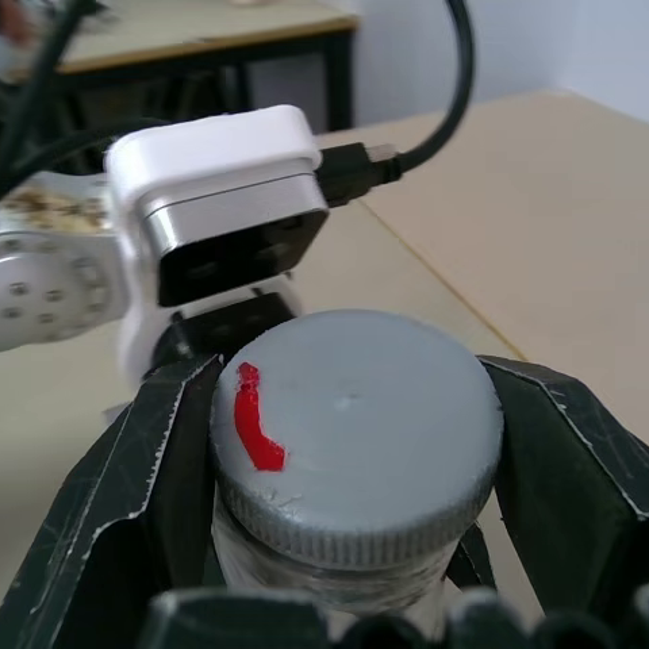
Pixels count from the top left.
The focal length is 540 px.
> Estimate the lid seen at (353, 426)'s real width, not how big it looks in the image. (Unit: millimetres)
approximately 44 millimetres
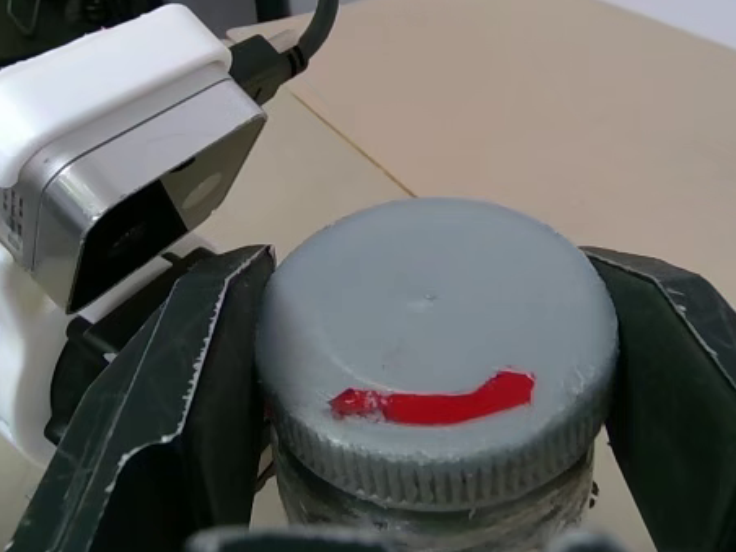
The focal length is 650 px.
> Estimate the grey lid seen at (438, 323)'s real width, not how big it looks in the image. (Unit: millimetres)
approximately 44 millimetres
